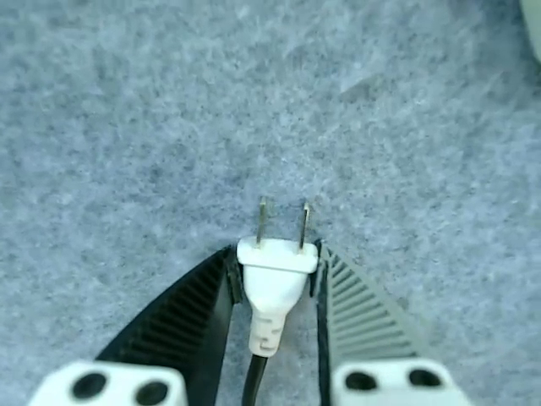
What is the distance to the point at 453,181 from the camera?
10.8 cm

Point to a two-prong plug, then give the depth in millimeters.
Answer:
(272, 276), 114 millimeters

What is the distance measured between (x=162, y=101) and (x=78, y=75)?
2.2cm

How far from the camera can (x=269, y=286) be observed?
0.373 ft

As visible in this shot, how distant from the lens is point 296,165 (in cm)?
10.6

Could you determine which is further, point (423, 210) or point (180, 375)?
point (423, 210)

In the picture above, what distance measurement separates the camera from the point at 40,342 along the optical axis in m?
0.14

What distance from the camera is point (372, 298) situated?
98 mm

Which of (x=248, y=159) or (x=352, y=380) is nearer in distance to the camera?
(x=352, y=380)

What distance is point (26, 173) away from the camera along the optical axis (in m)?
0.11

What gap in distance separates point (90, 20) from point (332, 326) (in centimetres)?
9.2

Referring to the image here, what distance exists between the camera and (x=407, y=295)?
0.415ft

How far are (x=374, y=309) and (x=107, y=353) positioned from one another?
6.1 centimetres

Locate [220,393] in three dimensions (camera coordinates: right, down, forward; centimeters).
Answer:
(-2.0, 7.5, 15.1)

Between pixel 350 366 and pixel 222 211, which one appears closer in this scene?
pixel 350 366

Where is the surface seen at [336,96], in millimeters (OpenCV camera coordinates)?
(17, -27, 98)

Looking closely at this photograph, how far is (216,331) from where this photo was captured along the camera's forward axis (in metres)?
0.10

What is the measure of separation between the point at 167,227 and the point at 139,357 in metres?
0.04
